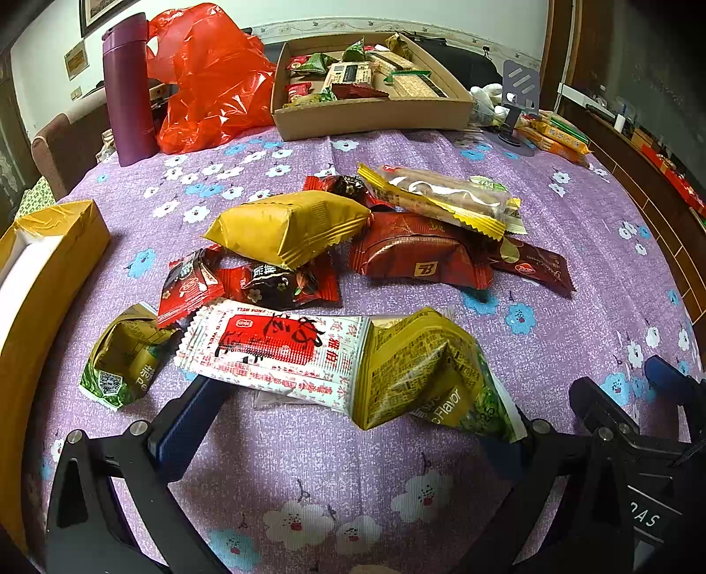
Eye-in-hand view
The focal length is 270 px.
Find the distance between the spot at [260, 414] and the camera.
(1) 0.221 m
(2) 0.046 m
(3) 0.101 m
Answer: (3)
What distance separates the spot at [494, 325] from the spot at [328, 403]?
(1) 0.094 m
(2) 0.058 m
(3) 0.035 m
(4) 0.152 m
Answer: (1)
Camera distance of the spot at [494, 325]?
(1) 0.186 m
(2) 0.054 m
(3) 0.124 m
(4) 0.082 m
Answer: (3)
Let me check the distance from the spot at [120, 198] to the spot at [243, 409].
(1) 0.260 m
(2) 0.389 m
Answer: (1)
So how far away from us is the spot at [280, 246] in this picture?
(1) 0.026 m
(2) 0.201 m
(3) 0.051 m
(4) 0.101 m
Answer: (4)
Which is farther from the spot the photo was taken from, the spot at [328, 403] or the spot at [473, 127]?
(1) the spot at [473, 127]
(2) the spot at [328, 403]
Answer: (1)
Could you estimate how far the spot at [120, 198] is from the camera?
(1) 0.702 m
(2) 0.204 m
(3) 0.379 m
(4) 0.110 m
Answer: (2)
